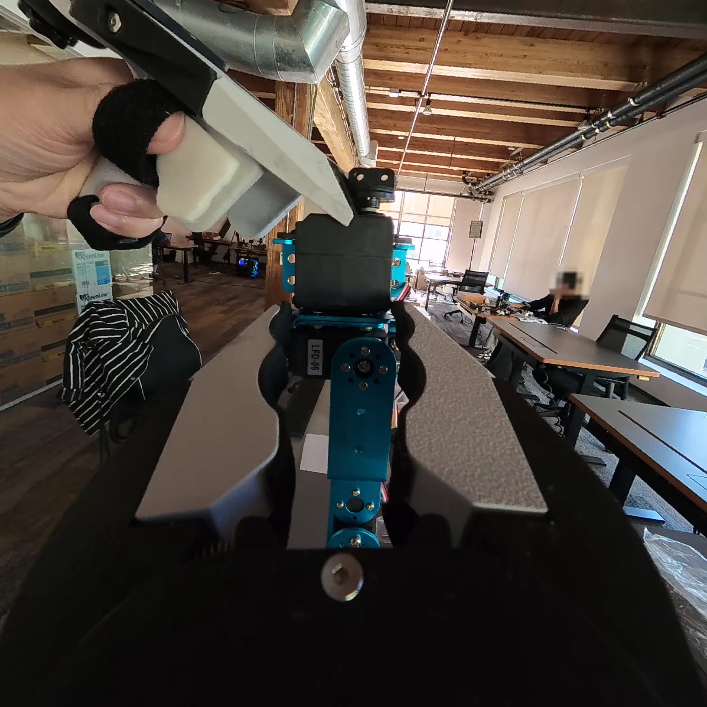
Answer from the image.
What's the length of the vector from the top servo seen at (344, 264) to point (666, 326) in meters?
~5.43 m

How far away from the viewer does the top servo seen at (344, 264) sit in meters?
I'd estimate 0.14 m.

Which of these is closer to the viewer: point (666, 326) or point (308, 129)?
Point (308, 129) is nearer the lens.

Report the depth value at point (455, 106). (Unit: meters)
Close to 4.58 m.

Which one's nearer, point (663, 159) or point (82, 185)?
The closer one is point (82, 185).

